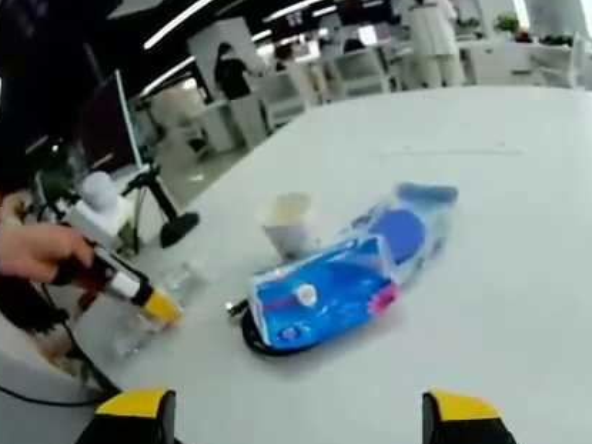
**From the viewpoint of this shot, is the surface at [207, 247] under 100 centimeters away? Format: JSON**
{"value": true}

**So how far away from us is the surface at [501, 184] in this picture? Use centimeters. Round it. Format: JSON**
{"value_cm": 37}

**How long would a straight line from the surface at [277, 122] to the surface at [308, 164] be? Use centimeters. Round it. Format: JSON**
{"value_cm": 242}

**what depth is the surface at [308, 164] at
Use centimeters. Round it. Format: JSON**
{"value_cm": 66}

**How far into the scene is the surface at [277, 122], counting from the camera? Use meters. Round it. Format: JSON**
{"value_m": 2.92}

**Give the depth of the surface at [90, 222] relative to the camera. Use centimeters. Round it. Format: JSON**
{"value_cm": 29}

